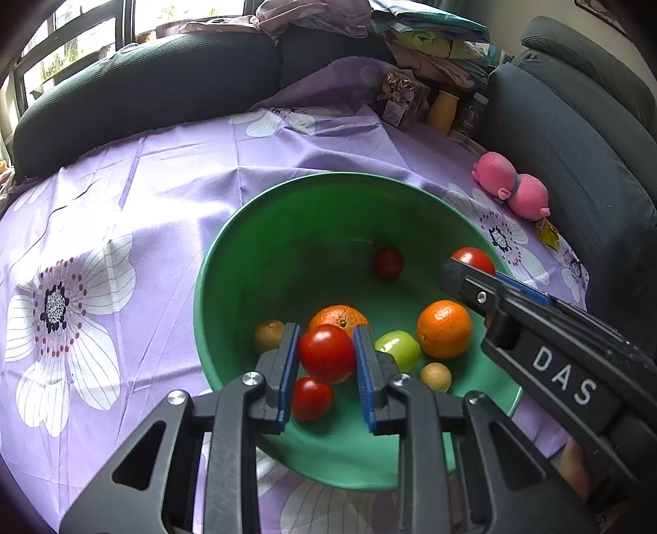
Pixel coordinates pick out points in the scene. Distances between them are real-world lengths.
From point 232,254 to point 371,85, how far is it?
0.51m

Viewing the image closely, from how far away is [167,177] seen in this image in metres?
0.26

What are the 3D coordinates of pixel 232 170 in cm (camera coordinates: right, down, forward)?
(-11.0, -11.2, 25.5)

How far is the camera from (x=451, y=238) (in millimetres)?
185

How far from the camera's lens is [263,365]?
0.291 ft

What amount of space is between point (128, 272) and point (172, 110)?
1.275ft

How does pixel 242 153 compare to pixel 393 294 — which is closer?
pixel 393 294

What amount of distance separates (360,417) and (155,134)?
0.52 metres

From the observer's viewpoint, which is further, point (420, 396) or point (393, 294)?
point (393, 294)

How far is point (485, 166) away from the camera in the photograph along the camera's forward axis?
37.1 centimetres

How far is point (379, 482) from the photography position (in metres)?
0.07

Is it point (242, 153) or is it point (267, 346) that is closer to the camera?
point (267, 346)

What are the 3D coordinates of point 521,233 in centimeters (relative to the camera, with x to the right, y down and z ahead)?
(33.8, -6.3, 34.7)

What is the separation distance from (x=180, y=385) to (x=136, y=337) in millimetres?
60

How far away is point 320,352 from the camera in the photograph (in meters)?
0.10

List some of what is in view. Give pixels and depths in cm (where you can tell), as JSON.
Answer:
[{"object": "dark sofa cushion", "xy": [575, 136]}, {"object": "kiwi", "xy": [269, 335], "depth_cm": 15.3}, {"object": "green apple", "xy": [398, 350]}, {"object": "pink plush toy", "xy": [511, 190], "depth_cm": 36.0}, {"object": "yellow bottle", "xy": [442, 112], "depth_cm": 49.0}, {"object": "long dark cushion", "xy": [144, 90]}]

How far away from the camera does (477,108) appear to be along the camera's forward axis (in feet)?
1.46

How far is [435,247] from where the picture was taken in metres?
0.20
